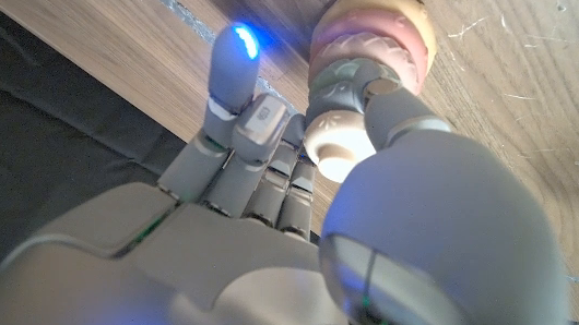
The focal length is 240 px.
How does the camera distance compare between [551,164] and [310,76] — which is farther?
[551,164]

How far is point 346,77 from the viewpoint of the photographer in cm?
14.2

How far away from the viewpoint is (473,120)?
225 millimetres

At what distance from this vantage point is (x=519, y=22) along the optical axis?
6.28 inches

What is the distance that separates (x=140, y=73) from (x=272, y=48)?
219 mm

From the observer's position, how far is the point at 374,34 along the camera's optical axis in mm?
152

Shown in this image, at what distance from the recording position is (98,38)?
0.296 m

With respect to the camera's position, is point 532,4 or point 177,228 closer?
point 177,228

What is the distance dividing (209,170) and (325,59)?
0.357 ft

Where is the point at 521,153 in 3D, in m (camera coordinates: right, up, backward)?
(0.210, 0.008, -0.237)

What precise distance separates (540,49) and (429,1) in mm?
76

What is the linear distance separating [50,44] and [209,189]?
0.446m

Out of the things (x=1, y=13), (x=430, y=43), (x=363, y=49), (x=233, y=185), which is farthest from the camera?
(x=1, y=13)

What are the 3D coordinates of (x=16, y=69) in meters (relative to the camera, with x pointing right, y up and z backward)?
(-0.412, 0.130, -0.336)

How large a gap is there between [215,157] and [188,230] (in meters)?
0.037

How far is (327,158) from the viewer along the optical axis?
0.453ft

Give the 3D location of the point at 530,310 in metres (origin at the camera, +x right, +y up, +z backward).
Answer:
(0.036, -0.020, -0.039)

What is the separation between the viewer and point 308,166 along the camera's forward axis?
150 mm

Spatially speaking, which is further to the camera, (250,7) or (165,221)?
(250,7)

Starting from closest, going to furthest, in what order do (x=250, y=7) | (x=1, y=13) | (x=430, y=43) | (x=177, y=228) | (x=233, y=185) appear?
1. (x=177, y=228)
2. (x=233, y=185)
3. (x=430, y=43)
4. (x=250, y=7)
5. (x=1, y=13)

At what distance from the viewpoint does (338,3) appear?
0.558ft

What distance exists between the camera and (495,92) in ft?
0.655

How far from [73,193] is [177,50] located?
0.912 feet
